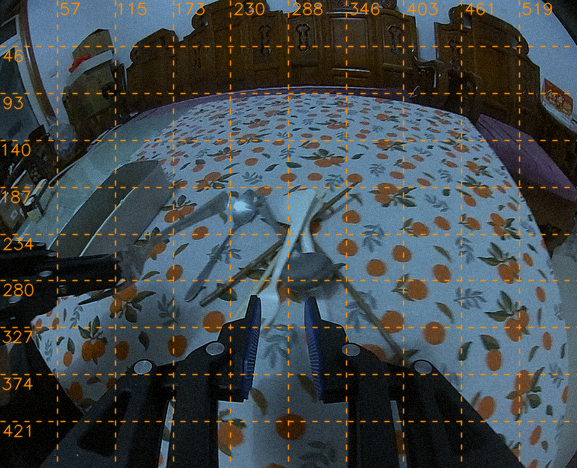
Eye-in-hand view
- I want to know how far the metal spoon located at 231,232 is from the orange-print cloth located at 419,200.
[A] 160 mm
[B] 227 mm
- B
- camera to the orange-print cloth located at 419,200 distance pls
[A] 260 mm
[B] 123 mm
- A
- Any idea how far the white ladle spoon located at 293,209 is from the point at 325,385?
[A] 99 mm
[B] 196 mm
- B
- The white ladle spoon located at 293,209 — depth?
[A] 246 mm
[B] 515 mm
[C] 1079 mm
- A
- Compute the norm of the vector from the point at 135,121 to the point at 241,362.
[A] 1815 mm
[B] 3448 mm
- A
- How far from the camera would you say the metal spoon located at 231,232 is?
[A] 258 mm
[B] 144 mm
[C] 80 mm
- A
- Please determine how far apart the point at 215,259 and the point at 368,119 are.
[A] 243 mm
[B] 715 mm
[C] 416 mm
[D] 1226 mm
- C
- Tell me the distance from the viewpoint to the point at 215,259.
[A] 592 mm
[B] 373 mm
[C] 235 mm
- C
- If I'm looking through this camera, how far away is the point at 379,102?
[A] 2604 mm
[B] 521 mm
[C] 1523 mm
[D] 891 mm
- B
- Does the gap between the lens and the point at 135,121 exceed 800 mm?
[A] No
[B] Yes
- B
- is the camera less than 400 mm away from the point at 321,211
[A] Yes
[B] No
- A
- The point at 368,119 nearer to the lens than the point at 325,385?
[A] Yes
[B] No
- B
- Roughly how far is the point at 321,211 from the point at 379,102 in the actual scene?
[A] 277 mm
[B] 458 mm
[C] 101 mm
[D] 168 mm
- B
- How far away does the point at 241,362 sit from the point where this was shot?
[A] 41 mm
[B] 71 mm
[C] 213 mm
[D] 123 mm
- B
